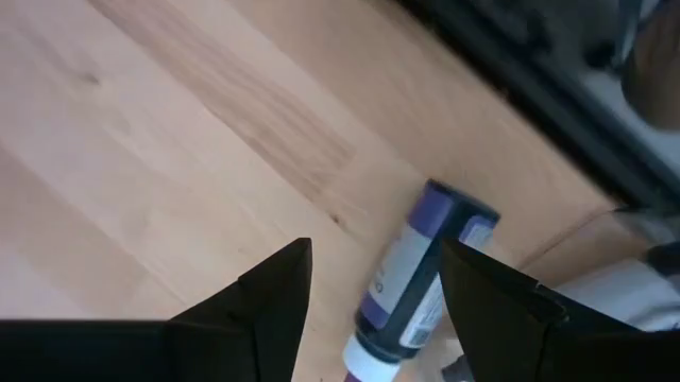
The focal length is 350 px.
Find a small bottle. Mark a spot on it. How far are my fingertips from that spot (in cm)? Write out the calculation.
Where the fingertips would meet: pixel (375, 254), depth ~ 11.0 cm
Small bottle: pixel (397, 317), depth ~ 15.2 cm
Forward = object depth - fingertip depth = 15.2 - 11.0 = 4.2 cm
Right of the fingertips ~ 1.4 cm
Down from the fingertips ~ 3.6 cm
Distance = sqrt(forward**2 + right**2 + down**2) = sqrt(4.2**2 + 1.4**2 + 3.6**2) = 5.7 cm
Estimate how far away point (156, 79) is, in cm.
18.2
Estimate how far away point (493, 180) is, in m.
0.172
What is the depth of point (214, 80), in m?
0.179
